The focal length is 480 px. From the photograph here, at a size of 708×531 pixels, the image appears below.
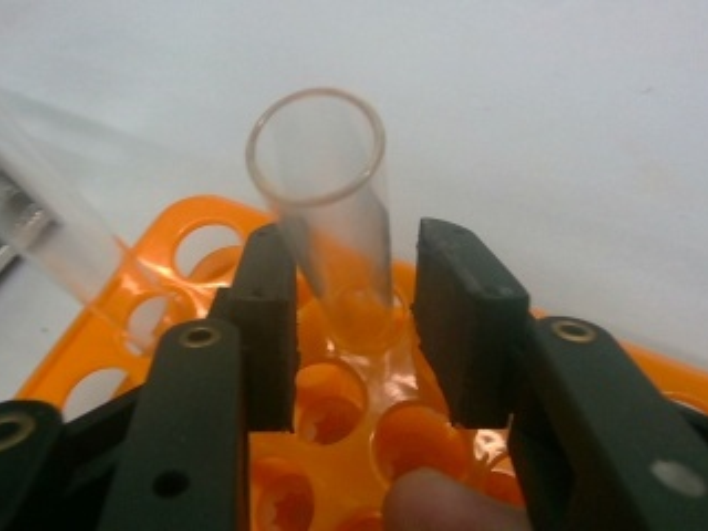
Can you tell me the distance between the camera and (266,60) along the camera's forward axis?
9.36 inches

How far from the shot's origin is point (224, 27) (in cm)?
25.4

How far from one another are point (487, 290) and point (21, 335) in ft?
0.553

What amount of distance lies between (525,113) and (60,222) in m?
0.200

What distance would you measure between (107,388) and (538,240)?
0.483 ft

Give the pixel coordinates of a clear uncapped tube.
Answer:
(330,209)

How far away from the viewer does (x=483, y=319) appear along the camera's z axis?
2.96 inches

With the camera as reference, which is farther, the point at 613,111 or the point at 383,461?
the point at 613,111

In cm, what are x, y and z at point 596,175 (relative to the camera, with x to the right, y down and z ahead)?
(9.4, -3.5, 19.3)

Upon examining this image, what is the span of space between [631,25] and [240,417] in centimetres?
26.9

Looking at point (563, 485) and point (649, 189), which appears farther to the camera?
point (649, 189)

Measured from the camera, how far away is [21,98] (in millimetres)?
231

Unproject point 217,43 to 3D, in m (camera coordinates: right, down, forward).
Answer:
(-0.072, -0.117, 0.247)

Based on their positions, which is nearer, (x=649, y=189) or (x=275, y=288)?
(x=275, y=288)

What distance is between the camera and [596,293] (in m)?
0.167

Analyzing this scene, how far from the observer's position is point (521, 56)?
231 millimetres

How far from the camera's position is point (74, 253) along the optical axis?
0.182 meters

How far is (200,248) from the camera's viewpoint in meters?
0.132
